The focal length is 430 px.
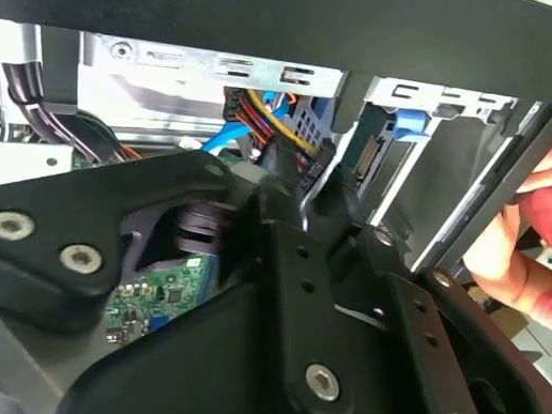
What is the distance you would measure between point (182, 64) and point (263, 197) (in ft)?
0.15

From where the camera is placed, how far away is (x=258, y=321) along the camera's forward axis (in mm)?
81

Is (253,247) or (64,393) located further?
(253,247)

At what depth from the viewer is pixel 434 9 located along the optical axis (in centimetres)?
13.5

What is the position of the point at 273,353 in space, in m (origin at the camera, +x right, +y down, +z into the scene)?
(0.000, 0.024, 0.070)

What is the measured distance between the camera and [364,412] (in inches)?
2.86

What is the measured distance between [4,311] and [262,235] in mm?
52

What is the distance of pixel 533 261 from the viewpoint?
0.76 meters

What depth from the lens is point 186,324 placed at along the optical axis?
0.07m

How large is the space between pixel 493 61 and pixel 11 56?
0.526 ft

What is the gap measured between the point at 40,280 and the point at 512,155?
217mm

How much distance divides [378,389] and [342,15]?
0.10 meters

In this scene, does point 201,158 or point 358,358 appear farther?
point 201,158

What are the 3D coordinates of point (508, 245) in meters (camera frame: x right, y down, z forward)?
(0.306, 0.051, 0.554)

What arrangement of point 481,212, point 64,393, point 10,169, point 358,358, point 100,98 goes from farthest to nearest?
point 100,98
point 481,212
point 10,169
point 358,358
point 64,393

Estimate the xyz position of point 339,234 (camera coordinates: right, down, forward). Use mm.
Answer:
(20, 9, 134)

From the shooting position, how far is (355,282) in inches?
4.58

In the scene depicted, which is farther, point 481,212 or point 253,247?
point 481,212

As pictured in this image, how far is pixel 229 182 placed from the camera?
0.371ft

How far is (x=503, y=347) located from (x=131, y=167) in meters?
0.10

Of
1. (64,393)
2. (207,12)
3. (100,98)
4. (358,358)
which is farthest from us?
(100,98)

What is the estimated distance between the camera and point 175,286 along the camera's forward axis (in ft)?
1.47

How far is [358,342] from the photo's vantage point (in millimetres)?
87
